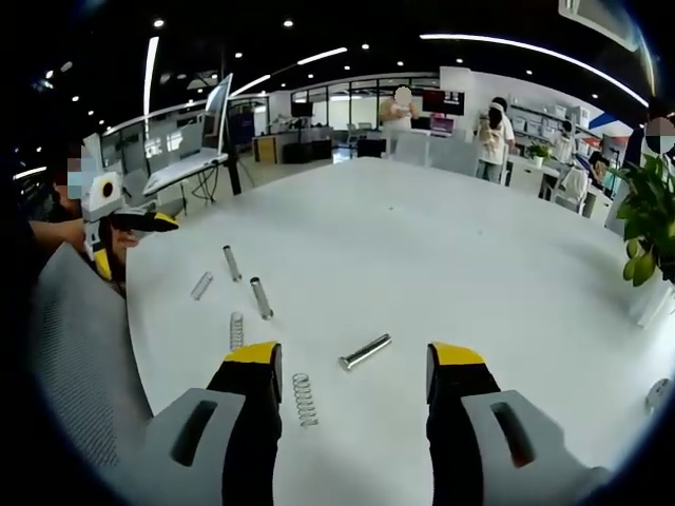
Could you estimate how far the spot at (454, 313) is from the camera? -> Somewhere near 255 millimeters.
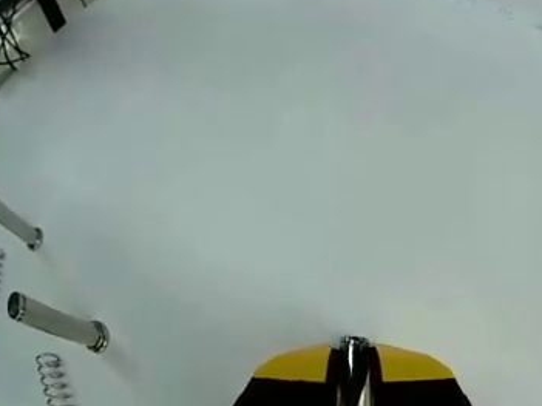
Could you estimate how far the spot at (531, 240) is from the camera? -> Somewhere near 122 millimeters.
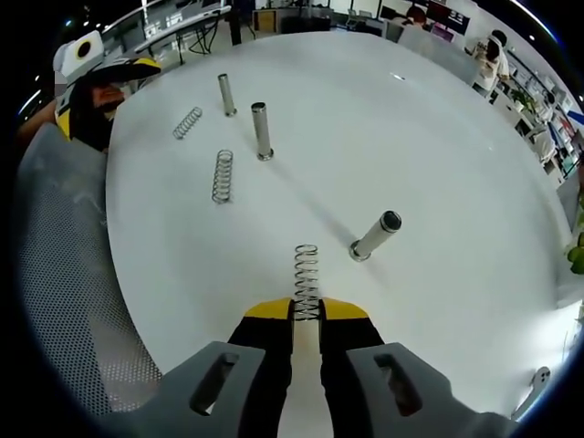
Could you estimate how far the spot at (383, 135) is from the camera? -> Somewhere near 207 millimeters.
